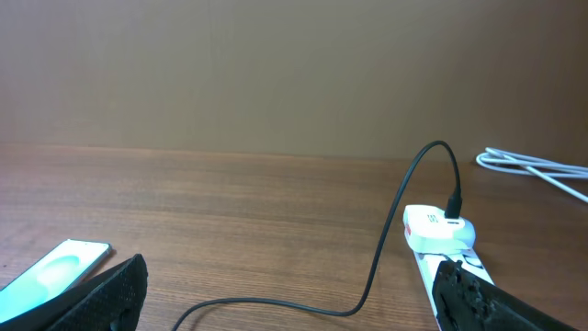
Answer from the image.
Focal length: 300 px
Query: Along the approach direction, how far must the gripper still advance to reach the phone @ 62,268? No need to be exact. Write numbers in words.
Result: one hundred eighty-three millimetres
Query: In image terms, is the phone @ 62,268 left of the end effector? (Y/N)
Result: Y
